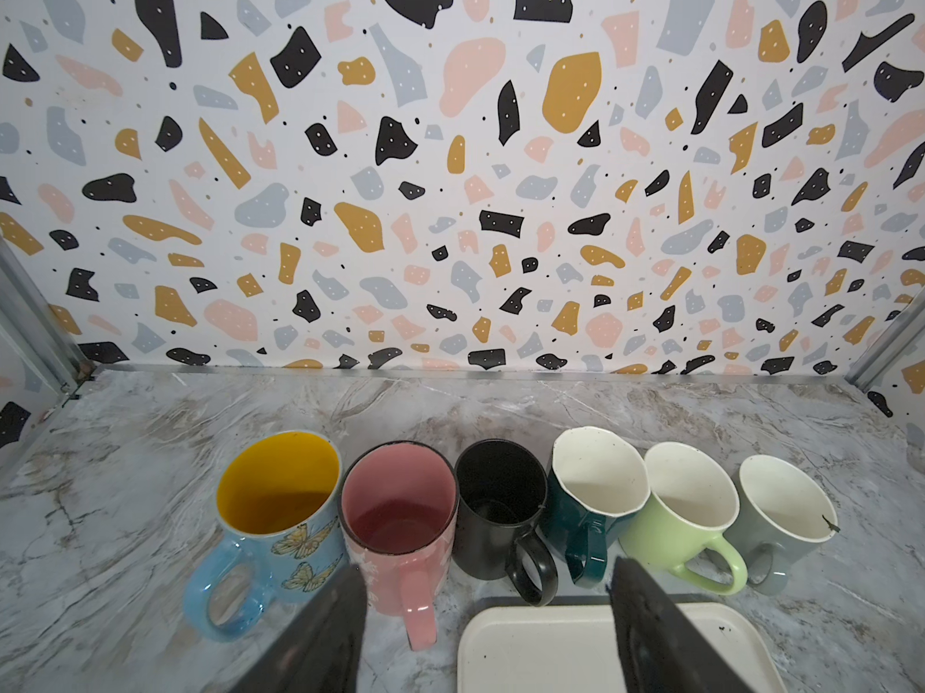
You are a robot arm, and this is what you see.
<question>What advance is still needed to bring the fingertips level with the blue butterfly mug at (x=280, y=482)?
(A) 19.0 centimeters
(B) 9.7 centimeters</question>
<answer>A</answer>
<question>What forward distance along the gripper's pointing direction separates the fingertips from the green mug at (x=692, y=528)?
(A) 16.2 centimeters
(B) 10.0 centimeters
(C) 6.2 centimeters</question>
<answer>A</answer>
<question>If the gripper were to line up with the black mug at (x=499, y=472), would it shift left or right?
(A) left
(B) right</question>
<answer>B</answer>
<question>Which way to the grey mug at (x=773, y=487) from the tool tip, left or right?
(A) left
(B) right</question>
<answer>B</answer>
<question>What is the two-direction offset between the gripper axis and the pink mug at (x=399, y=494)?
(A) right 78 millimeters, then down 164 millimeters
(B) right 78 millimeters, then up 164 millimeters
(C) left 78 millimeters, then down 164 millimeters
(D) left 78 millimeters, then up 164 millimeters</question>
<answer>C</answer>
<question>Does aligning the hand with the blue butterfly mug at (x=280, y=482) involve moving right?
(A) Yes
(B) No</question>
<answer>B</answer>
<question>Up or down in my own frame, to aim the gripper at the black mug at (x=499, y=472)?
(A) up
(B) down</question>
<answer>B</answer>
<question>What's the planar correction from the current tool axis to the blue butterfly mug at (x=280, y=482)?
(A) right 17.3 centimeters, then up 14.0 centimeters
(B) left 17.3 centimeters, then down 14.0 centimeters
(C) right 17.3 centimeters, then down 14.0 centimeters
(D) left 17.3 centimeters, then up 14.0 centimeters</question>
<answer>B</answer>
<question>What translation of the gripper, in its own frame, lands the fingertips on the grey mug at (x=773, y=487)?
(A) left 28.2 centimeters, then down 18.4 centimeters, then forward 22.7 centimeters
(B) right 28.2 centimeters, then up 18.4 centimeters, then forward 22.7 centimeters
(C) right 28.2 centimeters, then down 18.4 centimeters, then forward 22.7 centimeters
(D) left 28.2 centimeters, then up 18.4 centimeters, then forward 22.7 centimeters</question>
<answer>C</answer>
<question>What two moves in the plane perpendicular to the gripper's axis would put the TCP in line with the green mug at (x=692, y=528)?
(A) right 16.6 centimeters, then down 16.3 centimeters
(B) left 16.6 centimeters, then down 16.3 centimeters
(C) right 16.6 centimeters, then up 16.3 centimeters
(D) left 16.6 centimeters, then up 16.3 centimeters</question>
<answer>A</answer>
